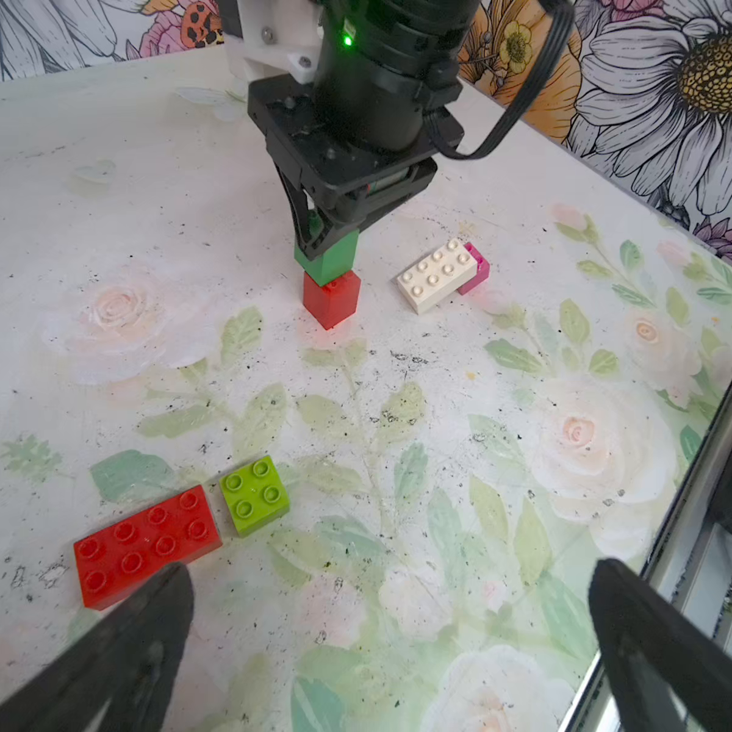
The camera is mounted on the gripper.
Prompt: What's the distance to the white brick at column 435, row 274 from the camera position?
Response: approx. 34.9 cm

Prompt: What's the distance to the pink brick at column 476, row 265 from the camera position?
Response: approx. 35.4 cm

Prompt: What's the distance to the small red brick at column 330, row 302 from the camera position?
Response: approx. 30.7 cm

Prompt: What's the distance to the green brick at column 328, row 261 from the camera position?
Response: approx. 28.5 cm

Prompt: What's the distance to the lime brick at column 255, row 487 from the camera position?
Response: approx. 23.7 cm

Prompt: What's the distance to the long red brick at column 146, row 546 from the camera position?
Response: approx. 21.4 cm

